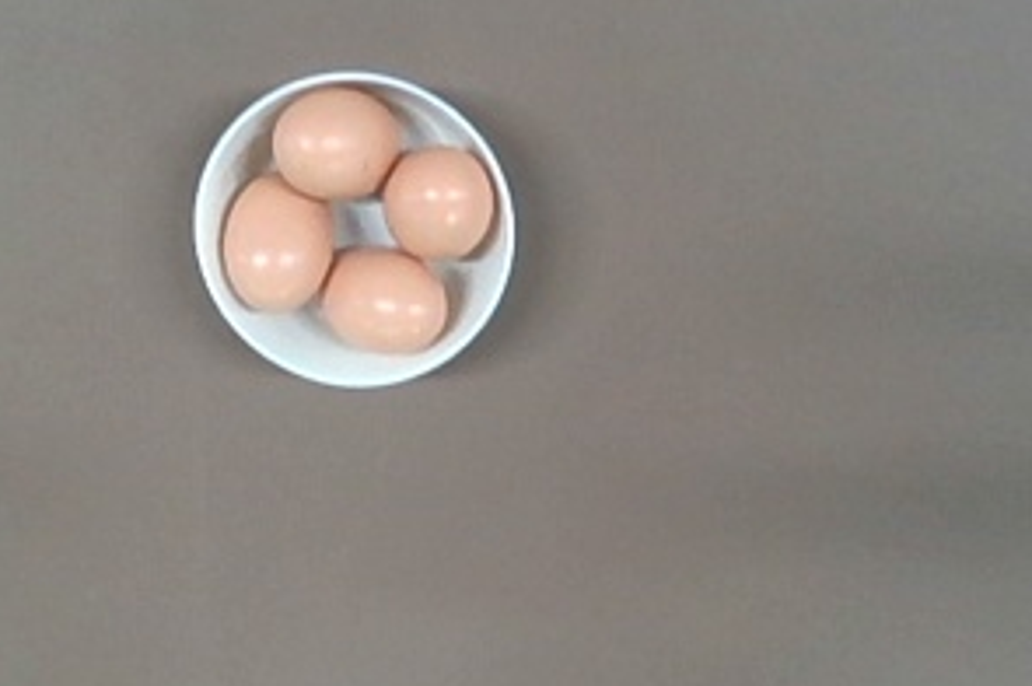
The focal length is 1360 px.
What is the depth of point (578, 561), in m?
0.59
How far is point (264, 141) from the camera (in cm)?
51.7
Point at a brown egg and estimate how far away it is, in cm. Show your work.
Location: (274, 229)
Edge pixels: (278, 176), (278, 309)
Apparent span = 309 - 176 = 133 px
Real span ≈ 5.0 cm
Depth = focal length · real span / apparent span = 1360 · 5.0 / 133 = 51.1 cm
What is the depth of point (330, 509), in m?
0.59
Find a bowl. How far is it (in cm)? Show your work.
Location: (299, 344)
Edge pixels: (241, 115), (466, 340)
Apparent span = √((466 - 241)² + (340 - 115)²) = 318 px
Real span ≈ 12.0 cm
Depth = focal length · real span / apparent span = 1360 · 12.0 / 318 = 51.3 cm
